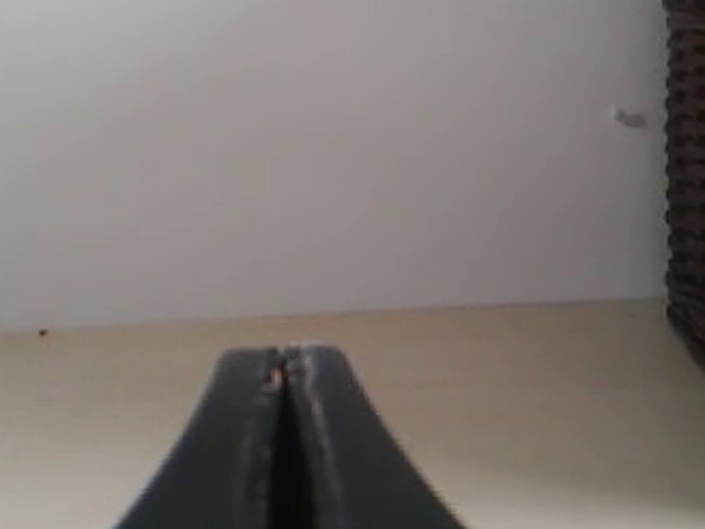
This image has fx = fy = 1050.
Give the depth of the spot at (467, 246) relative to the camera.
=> ~67.9 centimetres
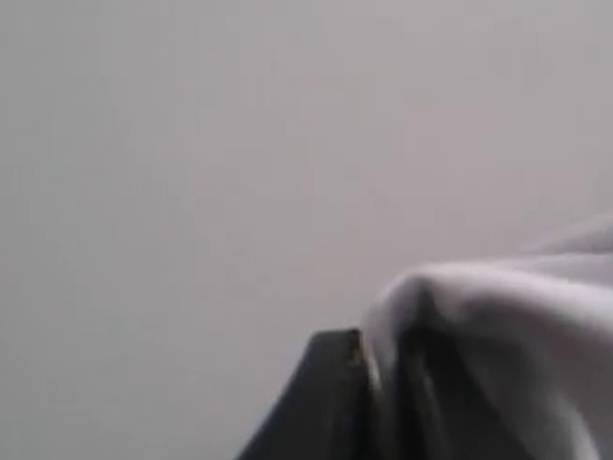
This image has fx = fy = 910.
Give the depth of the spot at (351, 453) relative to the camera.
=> ~9.0 centimetres
